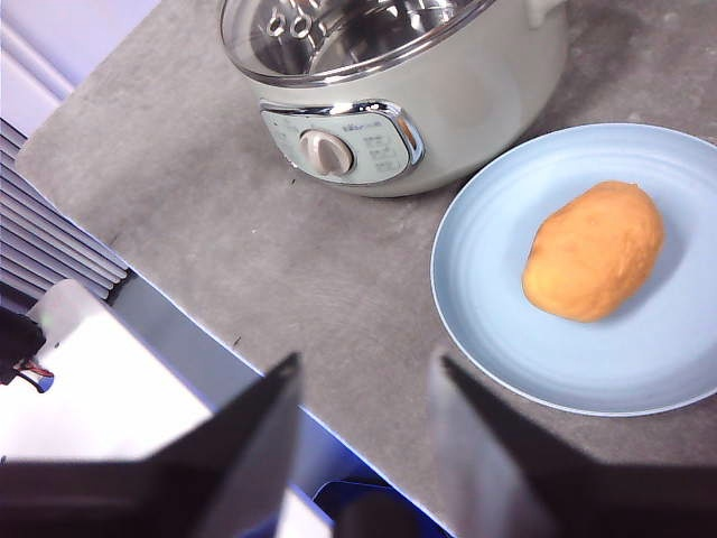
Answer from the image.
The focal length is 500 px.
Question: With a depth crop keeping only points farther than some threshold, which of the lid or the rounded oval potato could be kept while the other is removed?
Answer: the lid

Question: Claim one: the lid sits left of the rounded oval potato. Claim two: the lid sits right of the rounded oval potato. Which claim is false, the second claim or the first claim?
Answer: the second claim

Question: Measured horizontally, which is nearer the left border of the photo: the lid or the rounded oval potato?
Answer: the lid

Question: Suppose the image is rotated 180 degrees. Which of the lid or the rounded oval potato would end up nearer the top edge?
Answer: the rounded oval potato

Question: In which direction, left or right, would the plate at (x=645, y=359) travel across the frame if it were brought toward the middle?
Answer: left

